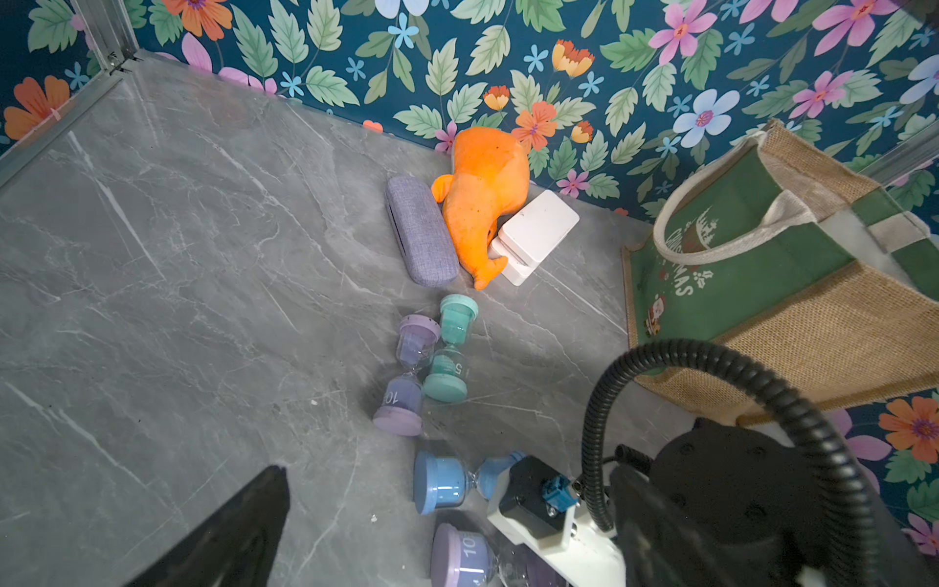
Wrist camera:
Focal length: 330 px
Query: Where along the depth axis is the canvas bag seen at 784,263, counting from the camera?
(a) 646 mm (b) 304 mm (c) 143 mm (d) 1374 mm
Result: b
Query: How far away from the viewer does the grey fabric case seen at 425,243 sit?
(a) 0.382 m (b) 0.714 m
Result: a
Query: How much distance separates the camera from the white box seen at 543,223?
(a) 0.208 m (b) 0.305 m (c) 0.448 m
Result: c
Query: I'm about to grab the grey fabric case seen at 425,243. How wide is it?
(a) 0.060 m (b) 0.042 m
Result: a
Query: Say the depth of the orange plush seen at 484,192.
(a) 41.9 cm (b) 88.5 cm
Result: a
